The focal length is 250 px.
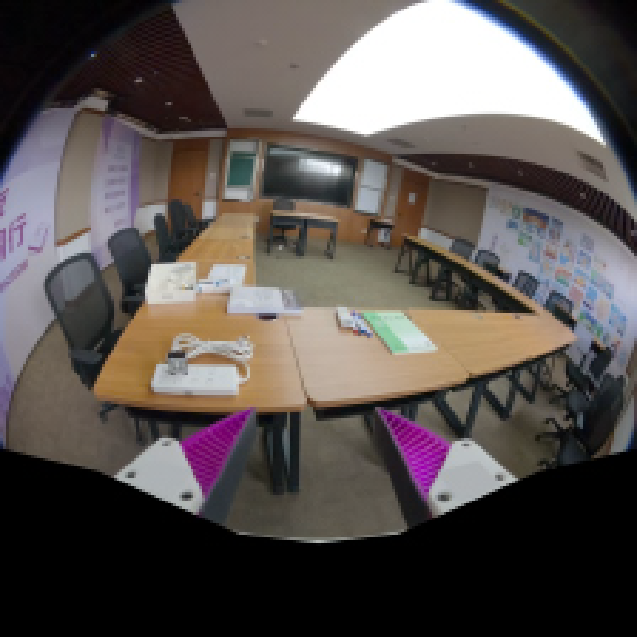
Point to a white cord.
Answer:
(209,348)

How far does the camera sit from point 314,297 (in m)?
2.95

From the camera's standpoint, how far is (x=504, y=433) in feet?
4.42

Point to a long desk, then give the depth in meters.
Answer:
(479, 280), 2.697 meters

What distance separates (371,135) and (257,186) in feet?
9.21

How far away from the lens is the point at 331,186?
552.0cm

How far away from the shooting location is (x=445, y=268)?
3.46 m

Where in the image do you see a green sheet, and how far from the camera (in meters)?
(396,331), 0.925 meters

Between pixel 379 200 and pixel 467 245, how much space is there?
2918 mm

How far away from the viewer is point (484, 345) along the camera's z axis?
37.76 inches

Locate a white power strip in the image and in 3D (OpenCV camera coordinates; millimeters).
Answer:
(197, 373), at (-293, 136, 541)

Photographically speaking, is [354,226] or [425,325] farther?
[354,226]

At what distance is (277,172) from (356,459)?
576.1 cm

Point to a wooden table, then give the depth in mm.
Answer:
(314, 365), 696 mm

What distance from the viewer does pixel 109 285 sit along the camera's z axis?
2387mm

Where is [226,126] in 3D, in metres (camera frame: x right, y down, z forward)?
(-2.069, -4.261, 3.988)

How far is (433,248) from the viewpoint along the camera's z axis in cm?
366.8

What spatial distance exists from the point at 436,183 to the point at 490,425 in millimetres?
7102

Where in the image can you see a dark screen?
(308, 174)

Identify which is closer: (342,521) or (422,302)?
(342,521)

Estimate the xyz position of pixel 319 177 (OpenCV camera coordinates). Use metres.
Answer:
(0.026, -3.374, 5.344)

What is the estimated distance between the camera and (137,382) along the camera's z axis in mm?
491

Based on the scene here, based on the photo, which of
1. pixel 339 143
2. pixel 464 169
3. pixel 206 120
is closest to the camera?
pixel 206 120
